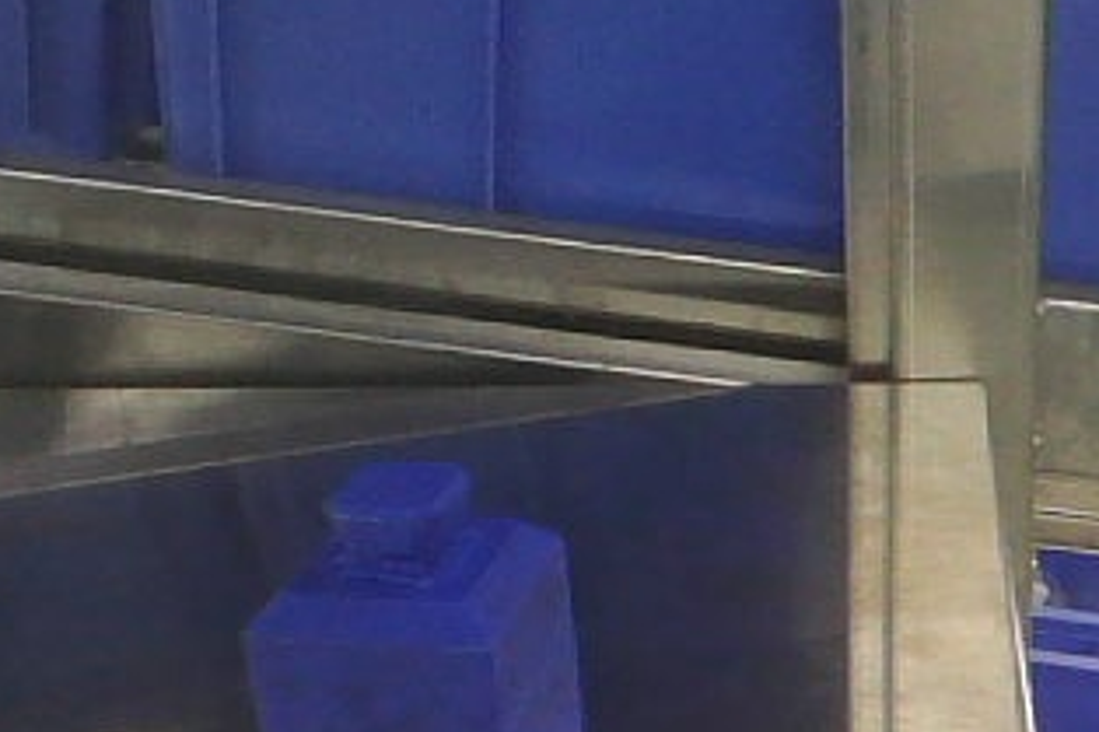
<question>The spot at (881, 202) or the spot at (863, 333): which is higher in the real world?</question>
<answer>The spot at (881, 202).</answer>
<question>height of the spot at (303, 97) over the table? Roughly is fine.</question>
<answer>8 cm.</answer>
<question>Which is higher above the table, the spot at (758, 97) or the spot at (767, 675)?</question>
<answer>The spot at (758, 97).</answer>
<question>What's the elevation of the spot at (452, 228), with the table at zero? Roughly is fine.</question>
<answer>4 cm.</answer>
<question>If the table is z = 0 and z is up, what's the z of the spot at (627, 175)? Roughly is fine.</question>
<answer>5 cm.</answer>
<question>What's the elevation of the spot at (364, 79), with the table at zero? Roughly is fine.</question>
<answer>9 cm.</answer>
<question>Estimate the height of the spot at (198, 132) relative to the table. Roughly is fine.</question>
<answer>7 cm.</answer>
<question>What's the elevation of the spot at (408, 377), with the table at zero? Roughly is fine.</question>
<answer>0 cm.</answer>
